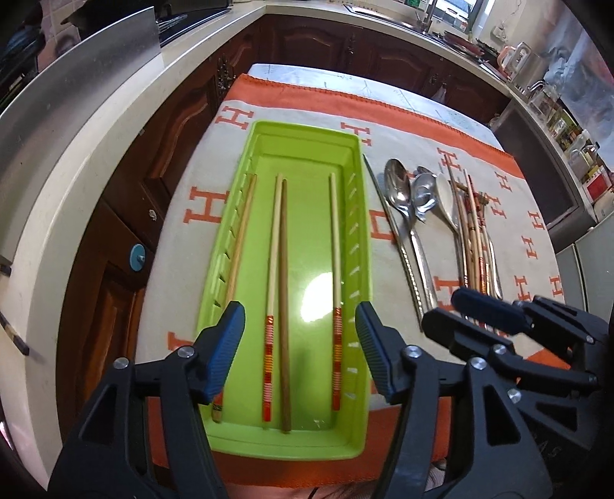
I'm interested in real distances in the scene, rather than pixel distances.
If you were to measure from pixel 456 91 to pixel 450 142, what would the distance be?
0.68 metres

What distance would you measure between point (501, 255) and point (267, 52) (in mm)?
939

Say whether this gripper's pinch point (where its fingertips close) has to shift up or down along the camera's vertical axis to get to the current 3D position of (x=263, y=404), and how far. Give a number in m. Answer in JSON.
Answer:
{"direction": "down", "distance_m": 0.096}

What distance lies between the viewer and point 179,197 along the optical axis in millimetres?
223

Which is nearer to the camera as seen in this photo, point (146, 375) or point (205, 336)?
point (146, 375)

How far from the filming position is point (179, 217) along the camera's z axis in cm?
21.4

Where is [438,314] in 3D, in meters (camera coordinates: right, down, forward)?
(0.071, 0.038, 0.103)

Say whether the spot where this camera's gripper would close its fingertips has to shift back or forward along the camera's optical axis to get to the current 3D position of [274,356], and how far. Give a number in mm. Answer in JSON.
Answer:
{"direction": "forward", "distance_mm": 43}

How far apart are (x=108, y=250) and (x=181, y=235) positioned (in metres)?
0.10

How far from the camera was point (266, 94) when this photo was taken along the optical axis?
326mm

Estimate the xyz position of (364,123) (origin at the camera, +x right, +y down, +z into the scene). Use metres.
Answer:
(0.099, -0.183, 0.327)

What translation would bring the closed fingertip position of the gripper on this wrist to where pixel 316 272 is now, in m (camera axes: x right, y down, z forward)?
(0.014, -0.006, 0.081)

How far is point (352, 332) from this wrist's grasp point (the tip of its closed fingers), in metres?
0.07

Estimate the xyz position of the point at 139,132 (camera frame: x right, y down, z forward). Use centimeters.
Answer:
(-19.2, -12.9, 20.9)

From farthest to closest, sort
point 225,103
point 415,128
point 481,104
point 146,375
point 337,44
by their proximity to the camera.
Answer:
point 481,104 → point 337,44 → point 415,128 → point 225,103 → point 146,375

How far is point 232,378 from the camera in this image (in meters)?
0.16

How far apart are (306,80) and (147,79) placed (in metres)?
0.30

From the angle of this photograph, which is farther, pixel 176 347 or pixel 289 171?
pixel 289 171

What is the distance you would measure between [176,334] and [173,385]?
0.446 feet

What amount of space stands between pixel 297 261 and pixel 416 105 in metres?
0.45

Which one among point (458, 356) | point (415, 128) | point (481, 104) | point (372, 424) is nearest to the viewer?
point (458, 356)

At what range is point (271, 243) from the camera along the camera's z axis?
21.7 centimetres

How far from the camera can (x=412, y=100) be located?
1.376 feet

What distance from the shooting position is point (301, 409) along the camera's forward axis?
0.16 meters

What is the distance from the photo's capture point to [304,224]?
0.23m

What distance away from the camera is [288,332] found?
18.4cm

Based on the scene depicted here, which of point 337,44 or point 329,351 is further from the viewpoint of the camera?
point 337,44
